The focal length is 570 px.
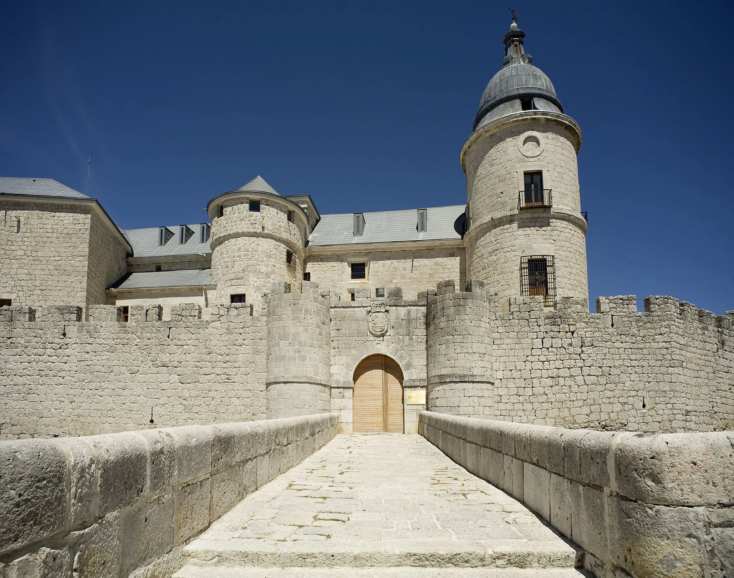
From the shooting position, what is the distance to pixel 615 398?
15.1 m

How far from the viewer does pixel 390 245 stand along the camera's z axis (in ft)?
86.2

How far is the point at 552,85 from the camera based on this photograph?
2356cm

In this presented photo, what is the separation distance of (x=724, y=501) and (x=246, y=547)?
2.81 metres

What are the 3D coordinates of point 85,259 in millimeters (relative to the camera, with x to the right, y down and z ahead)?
(-11746, -1235, 23750)

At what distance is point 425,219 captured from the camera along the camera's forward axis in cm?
2781

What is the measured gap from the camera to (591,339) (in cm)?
1523

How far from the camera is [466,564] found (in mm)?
3650

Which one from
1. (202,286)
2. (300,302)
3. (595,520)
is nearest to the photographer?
(595,520)

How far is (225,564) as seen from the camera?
3.63m

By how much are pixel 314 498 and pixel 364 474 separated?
196 centimetres

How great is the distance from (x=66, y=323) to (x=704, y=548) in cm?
1757

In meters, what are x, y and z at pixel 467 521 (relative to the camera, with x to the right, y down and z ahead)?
(0.81, 1.86, 4.54)

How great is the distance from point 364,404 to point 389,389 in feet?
2.62

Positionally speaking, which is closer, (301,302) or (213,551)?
(213,551)

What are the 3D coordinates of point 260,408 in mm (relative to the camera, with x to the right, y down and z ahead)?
(-2883, 3242, 15422)

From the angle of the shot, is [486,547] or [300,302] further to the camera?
[300,302]

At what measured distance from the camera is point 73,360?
54.4 ft

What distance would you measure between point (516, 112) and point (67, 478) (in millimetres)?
21968

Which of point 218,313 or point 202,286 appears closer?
point 218,313

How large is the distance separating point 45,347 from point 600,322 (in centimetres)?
1583

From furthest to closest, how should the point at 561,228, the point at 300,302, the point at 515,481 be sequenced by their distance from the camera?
1. the point at 561,228
2. the point at 300,302
3. the point at 515,481

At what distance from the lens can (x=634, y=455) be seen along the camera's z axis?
294 cm
